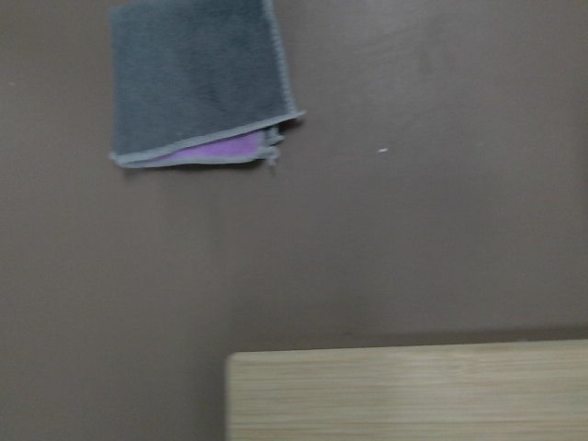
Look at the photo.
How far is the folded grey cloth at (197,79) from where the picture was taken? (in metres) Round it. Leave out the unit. 0.31
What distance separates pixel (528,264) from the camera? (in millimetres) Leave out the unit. 271
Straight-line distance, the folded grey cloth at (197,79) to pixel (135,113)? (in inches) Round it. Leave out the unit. 2
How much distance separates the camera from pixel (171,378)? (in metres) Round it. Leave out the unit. 0.30
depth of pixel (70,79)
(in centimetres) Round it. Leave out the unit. 33
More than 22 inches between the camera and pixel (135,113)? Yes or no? No.
